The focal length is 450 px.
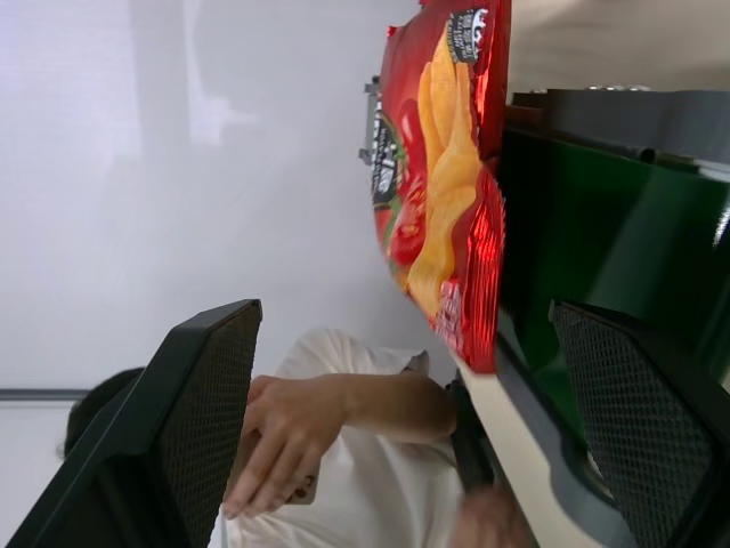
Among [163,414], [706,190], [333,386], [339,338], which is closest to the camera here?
[163,414]

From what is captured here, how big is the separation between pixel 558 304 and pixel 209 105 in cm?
86.0

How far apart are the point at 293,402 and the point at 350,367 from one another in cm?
30.0

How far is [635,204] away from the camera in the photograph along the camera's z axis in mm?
115

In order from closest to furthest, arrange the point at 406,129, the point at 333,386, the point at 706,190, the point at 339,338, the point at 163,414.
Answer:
the point at 163,414
the point at 706,190
the point at 406,129
the point at 333,386
the point at 339,338

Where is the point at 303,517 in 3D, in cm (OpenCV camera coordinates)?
(-7.6, 30.0, 55.4)

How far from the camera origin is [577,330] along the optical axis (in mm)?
93

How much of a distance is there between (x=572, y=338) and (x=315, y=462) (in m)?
0.362

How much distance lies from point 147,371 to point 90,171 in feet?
3.099

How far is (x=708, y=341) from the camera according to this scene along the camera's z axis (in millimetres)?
96

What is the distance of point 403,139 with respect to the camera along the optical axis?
0.214 meters

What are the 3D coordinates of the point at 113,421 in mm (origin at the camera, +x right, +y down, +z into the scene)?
(-34, 20, 61)

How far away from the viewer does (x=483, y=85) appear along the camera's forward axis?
0.135m

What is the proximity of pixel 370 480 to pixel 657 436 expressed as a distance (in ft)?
1.920

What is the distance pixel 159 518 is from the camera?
0.061 metres

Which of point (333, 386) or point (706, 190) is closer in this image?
point (706, 190)

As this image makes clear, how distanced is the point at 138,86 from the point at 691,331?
921 mm

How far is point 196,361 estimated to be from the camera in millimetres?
69

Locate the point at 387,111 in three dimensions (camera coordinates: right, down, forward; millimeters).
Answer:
(11, -86, 236)

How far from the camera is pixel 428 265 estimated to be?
18.0 cm

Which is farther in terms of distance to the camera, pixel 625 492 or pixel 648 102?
pixel 648 102

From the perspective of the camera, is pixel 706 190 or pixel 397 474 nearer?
pixel 706 190

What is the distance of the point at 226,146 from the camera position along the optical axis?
0.860 meters
